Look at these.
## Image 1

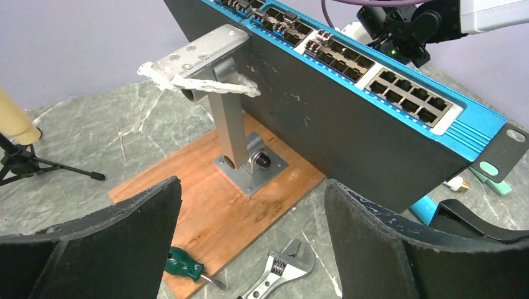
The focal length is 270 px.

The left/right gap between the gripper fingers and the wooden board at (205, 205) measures 89 millimeters to the left.
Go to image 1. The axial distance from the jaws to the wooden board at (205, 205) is 128 millimeters.
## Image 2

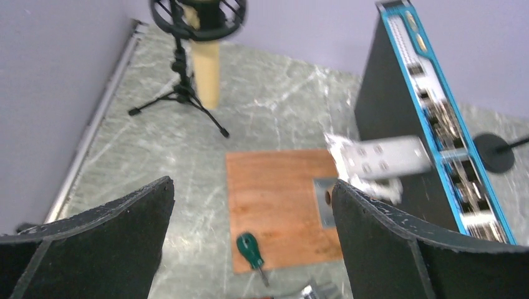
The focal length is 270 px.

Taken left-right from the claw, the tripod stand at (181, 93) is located 151 millimeters to the left.
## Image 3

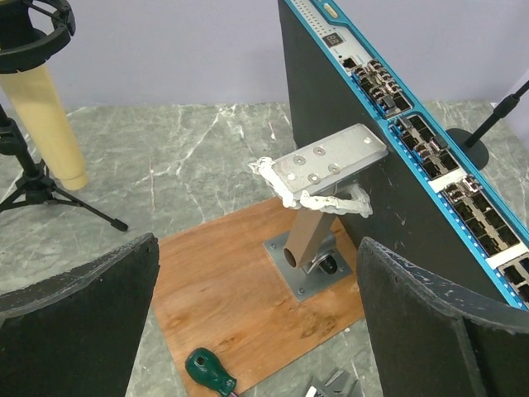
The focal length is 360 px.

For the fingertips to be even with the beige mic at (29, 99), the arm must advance 146 millimeters.
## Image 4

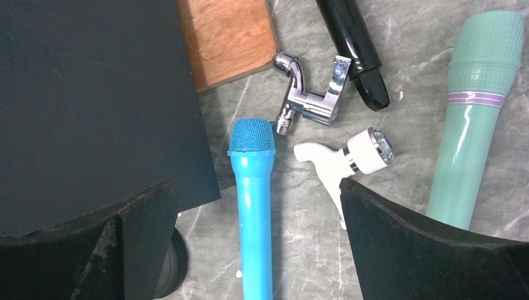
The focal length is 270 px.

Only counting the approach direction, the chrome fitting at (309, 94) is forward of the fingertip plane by 126 millimeters.
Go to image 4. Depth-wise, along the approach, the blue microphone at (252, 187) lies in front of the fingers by 63 millimeters.
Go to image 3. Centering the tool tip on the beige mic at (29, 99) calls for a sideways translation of 179 millimeters to the left.
